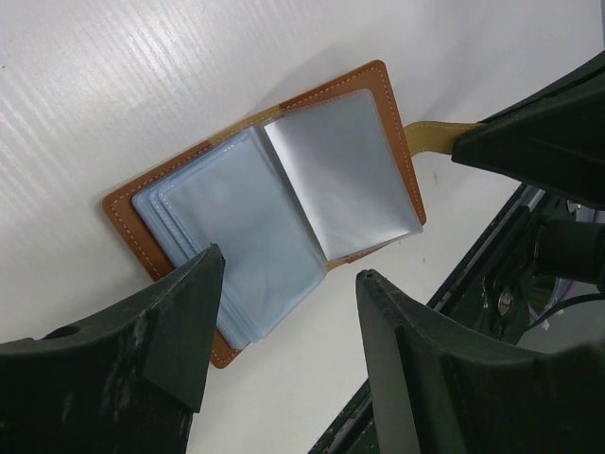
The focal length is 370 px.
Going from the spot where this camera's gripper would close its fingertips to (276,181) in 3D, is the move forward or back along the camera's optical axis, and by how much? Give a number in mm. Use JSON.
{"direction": "forward", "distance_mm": 43}

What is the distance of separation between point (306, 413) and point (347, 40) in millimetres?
238

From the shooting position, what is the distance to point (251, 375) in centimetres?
21.2

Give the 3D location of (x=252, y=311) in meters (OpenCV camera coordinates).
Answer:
(-0.027, 0.041, 0.191)

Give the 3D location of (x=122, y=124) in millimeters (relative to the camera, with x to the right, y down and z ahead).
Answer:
(-78, -46, 158)

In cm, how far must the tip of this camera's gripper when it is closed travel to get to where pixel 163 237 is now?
6.0

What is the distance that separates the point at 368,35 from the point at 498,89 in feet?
0.557

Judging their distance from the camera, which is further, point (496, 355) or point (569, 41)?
point (569, 41)

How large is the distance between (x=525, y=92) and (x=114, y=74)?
0.374 m

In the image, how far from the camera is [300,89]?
20.9cm

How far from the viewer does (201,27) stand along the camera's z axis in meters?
0.173

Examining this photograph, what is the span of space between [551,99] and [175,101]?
17.9 cm

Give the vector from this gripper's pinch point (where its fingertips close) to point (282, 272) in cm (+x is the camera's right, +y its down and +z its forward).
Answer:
(-0.6, 0.3, 5.0)

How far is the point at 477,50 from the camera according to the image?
307 millimetres

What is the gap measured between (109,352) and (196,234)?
10.4cm

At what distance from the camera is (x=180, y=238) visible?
0.167m

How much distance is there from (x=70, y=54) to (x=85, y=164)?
4.3 cm

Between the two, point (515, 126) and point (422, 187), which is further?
point (422, 187)

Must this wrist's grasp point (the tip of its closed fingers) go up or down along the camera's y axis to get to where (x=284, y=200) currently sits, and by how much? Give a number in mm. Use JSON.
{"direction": "up", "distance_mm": 35}

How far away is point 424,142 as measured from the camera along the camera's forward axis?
22.0cm

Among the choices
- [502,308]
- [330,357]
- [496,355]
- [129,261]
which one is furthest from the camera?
[502,308]

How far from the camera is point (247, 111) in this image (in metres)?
0.191

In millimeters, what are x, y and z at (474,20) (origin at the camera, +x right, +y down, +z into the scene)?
(138, -173, 299)

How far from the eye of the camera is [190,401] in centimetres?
11.1

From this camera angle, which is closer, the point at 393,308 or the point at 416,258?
the point at 393,308

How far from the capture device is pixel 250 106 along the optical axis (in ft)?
0.630

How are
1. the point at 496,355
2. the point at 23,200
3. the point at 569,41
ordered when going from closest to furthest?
the point at 496,355 < the point at 23,200 < the point at 569,41
